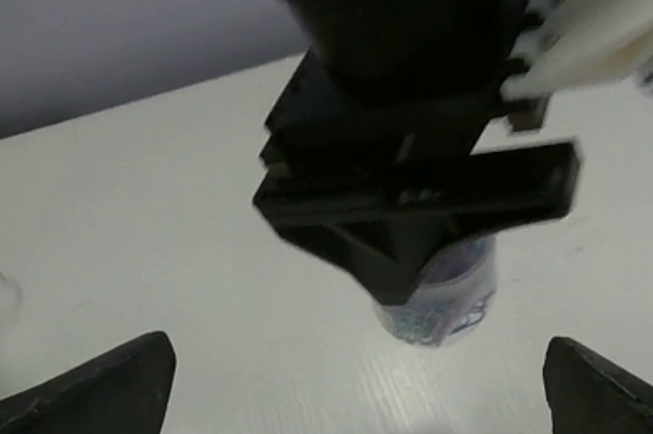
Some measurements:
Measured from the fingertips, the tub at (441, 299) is 5.0 inches away.
